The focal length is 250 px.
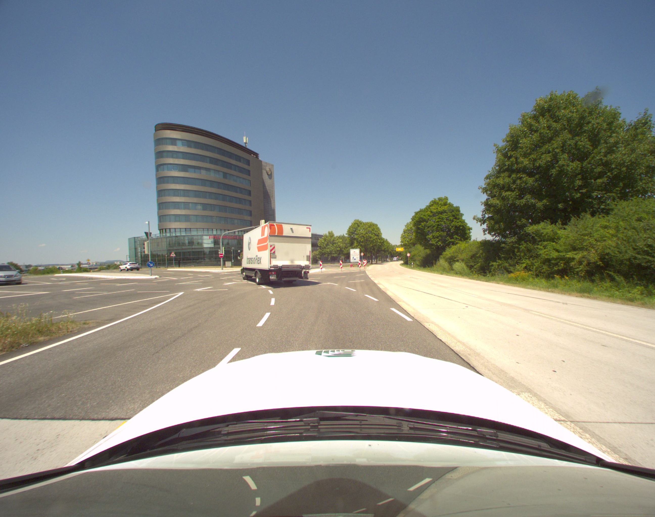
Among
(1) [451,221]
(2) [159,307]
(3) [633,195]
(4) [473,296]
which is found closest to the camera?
(2) [159,307]

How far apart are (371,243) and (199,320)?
216ft

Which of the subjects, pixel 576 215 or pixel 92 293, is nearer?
pixel 92 293

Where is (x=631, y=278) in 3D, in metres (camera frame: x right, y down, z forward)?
(13.40, 0.93, 10.96)

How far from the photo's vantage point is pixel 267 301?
908 cm

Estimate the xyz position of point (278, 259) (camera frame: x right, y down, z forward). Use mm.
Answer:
(-2876, 153, 13072)

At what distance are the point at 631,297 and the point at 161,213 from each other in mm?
83445

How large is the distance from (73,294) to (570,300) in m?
21.6

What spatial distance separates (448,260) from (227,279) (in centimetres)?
2749

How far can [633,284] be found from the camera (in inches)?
413

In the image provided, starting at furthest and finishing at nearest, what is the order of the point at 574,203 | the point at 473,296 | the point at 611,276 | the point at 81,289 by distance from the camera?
the point at 574,203, the point at 81,289, the point at 611,276, the point at 473,296

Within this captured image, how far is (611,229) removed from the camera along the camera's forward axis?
12.7 meters

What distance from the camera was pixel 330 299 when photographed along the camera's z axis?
9.23 metres

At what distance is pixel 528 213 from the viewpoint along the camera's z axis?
18.0m

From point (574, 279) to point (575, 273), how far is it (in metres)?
1.12

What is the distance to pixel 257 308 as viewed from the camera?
7.71 meters

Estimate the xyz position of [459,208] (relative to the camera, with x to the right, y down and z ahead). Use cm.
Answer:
(1970, -747, 3796)

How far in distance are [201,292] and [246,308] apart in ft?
19.0

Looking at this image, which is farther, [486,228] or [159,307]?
[486,228]

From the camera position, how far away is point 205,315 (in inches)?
275

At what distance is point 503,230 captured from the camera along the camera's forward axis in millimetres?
19731

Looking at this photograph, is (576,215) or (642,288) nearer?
(642,288)

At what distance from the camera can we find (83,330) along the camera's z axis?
5.80 m
